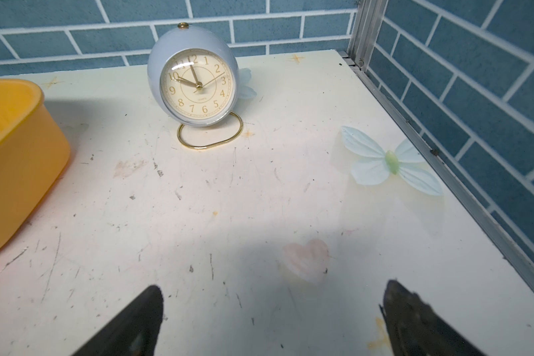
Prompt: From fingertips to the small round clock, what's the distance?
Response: 18.9 centimetres

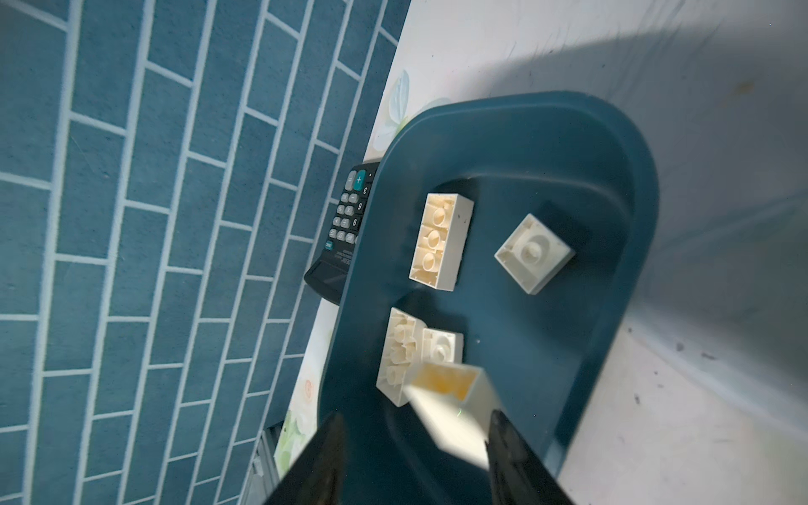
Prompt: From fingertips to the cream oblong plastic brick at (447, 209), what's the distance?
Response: 14.2 centimetres

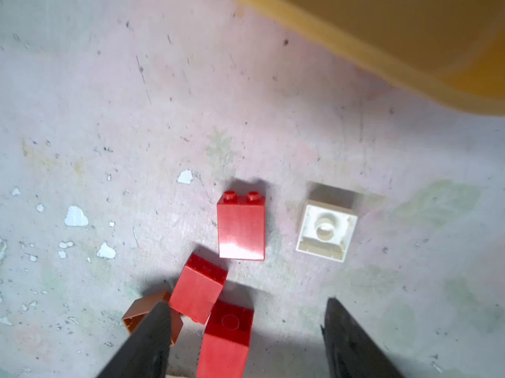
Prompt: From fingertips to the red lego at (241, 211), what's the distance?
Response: 7.7 centimetres

